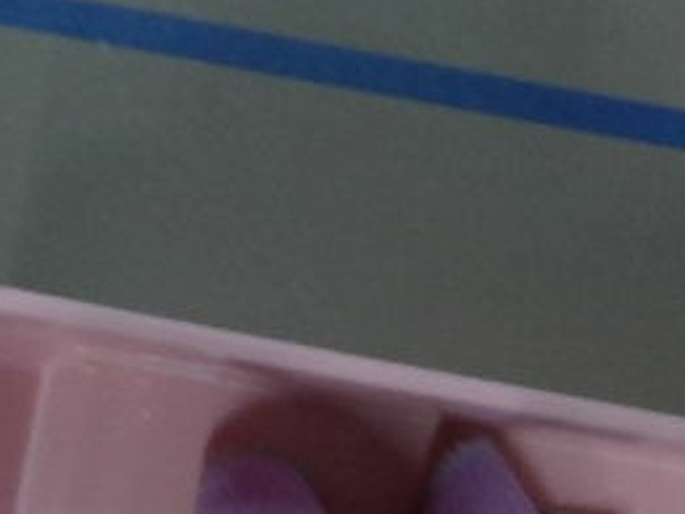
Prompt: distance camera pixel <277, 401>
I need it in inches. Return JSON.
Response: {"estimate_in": 12.1}

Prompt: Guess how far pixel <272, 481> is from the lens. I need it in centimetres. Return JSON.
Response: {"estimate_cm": 28.1}

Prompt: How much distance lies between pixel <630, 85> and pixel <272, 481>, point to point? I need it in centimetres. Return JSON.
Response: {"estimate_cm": 14.0}

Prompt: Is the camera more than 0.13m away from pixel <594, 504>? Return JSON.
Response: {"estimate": true}

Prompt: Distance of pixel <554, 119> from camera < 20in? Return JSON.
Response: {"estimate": true}

